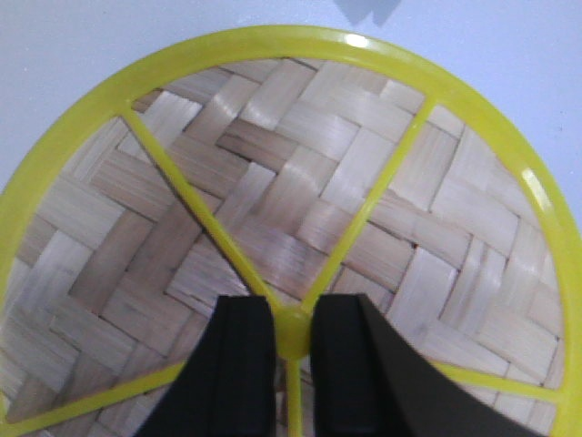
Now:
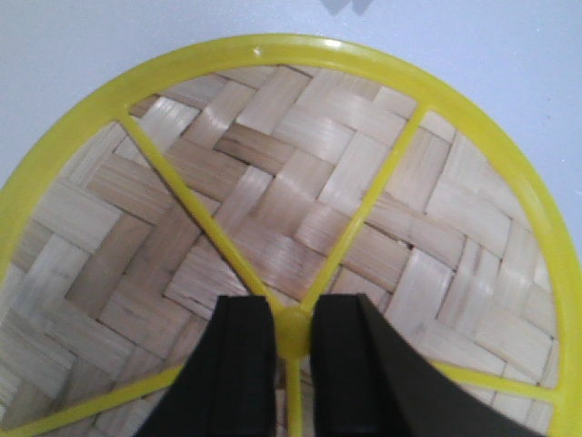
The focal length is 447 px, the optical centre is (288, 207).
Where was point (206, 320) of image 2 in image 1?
[207, 318]
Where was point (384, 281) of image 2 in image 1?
[386, 281]
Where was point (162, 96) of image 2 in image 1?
[165, 91]
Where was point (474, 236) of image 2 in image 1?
[480, 234]
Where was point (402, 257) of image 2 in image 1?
[405, 256]
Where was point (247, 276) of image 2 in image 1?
[248, 275]
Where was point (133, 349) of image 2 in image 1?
[135, 345]
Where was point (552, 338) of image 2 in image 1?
[557, 338]
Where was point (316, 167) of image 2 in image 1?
[320, 164]
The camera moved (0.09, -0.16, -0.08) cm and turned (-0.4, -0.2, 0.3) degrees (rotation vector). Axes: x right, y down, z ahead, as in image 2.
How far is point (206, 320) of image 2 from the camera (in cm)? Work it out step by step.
Same point in image 1: (207, 318)
Lens distortion: small
With the camera's turn undone = (207, 318) rotated by (0.4, 0.2, -0.3) degrees = (209, 315)
Disparity in y = 315 - 320 = -5 px, too small to triangulate
Depth by eye ~ 13.6 cm
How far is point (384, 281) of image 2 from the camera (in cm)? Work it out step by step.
Same point in image 1: (386, 281)
Lens distortion: small
With the camera's turn undone = (386, 281) rotated by (0.4, 0.2, -0.3) degrees = (388, 277)
Disparity in x = 388 - 384 = 4 px, too small to triangulate
Depth by eye ~ 14.5 cm
